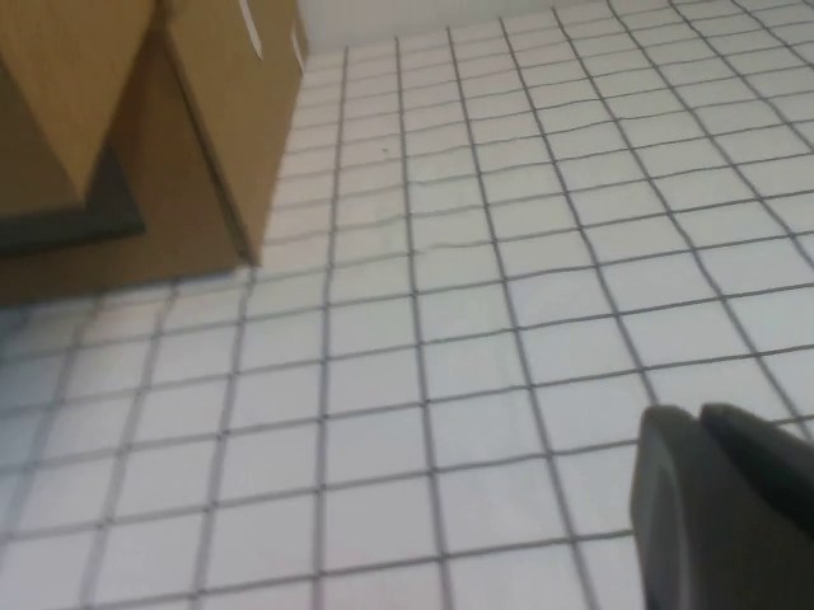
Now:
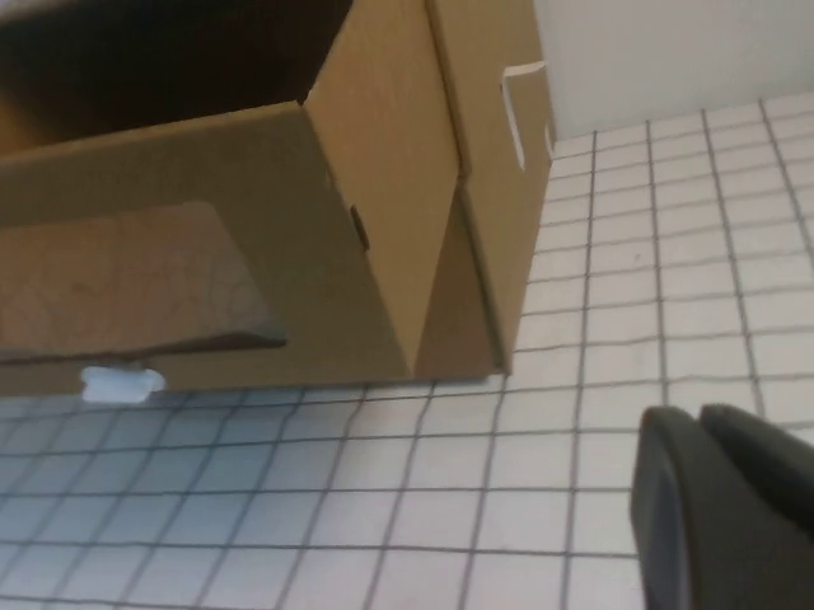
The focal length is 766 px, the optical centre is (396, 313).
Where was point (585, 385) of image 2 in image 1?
[335, 266]
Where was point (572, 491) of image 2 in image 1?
[325, 361]
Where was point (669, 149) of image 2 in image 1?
[417, 60]
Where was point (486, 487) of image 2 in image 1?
[236, 372]
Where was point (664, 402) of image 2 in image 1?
[413, 272]
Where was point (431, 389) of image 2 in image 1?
[174, 289]
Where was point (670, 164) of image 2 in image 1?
[418, 72]
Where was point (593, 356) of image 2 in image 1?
[342, 240]
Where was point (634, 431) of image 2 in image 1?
[383, 299]
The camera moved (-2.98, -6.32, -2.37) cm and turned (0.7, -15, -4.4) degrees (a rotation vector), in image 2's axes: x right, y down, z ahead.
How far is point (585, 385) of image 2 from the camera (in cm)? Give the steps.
Match in image 1: (335, 266)
Lens distortion: small
With the camera's turn undone = (335, 266) rotated by (-0.7, 15, 4.4) degrees = (541, 278)
Parallax in y = 278 - 385 = -107 px
Pixels from centre = 278 - 313 = -35 px
Depth = (focal length × move down - pixels from centre × move ahead) / parallax = (766 × (-6.32) - (-35) × (-2.37)) / (-107) = (-4841.12 - 82.95) / (-107) = -4924.07 / (-107) = 46.0 cm
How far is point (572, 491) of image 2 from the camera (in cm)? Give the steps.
Match in image 1: (325, 361)
Lens distortion: small
With the camera's turn undone = (325, 361) rotated by (-0.7, 15, 4.4) degrees = (523, 373)
Parallax in y = 373 - 491 = -118 px
Pixels from centre = 373 - 313 = 60 px
Depth = (focal length × move down - pixels from centre × move ahead) / parallax = (766 × (-6.32) - 60 × (-2.37)) / (-118) = (-4841.12 - (-142.2)) / (-118) = -4698.92 / (-118) = 39.8 cm
